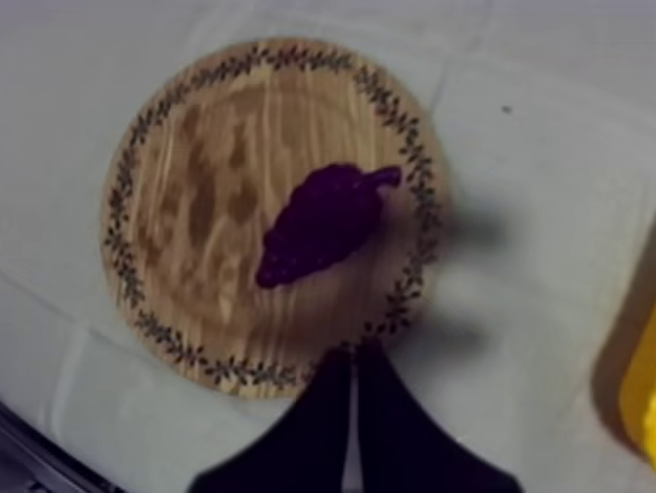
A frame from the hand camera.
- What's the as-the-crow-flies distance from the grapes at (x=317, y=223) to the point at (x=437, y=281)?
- Approximately 10 centimeters
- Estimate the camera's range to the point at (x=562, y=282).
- Approximately 36 centimeters
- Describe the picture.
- A purple bunch of toy grapes sits on a round wooden plate with a dark leafy border, on a pale surface, with dark gripper fingers at the bottom and part of a yellow object at the right edge.
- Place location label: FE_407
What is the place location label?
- The place location label is FE_407.
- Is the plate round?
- Yes, it is.
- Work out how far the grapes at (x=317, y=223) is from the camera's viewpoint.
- Approximately 36 centimeters
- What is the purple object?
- A bunch of toy grapes.
